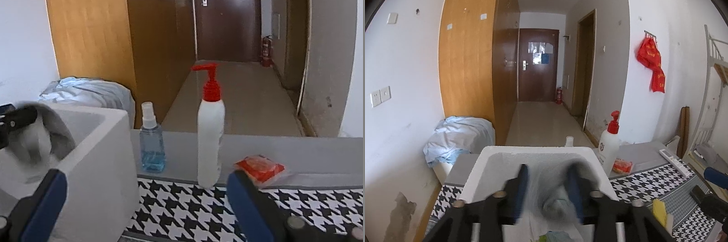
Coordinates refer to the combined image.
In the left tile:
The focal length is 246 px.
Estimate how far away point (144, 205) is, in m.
0.363
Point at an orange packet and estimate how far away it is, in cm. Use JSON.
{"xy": [260, 169], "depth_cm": 36.8}
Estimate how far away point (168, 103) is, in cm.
227.6
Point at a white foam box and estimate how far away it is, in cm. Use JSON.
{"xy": [102, 195], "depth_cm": 25.8}
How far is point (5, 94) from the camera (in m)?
1.226
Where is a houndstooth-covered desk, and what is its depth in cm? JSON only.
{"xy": [186, 219], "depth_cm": 32.7}
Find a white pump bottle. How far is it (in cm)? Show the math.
Position in the image: (210, 139)
Endpoints: (197, 125), (224, 124)
Apparent size = sqrt((224 - 197)^2 + (125 - 124)^2) = 27 px
Actual size ≈ 3.9 cm
Depth = focal length * actual size / apparent size = 246 * 3.9 / 27 = 35.5 cm
